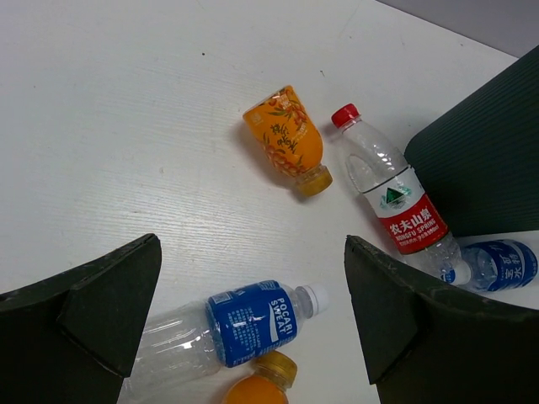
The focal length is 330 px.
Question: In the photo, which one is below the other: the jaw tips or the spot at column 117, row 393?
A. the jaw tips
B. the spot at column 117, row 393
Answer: B. the spot at column 117, row 393

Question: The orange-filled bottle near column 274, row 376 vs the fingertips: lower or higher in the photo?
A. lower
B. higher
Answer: A. lower

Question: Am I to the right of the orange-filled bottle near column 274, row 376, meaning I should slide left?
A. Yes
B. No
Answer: B. No

